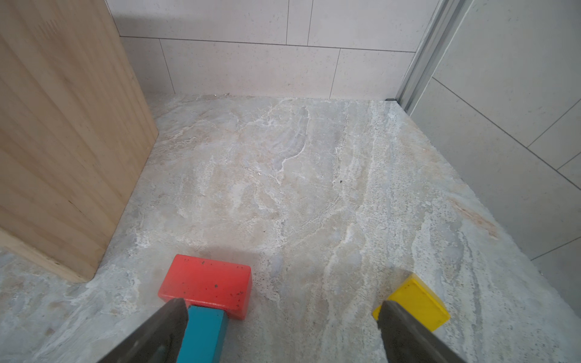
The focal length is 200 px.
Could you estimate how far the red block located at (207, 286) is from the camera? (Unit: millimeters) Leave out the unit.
144
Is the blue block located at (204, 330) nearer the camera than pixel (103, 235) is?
yes
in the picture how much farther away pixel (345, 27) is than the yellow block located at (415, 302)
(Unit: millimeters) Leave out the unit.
201
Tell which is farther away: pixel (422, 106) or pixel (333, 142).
pixel (422, 106)
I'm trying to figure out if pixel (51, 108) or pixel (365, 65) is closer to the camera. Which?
pixel (51, 108)
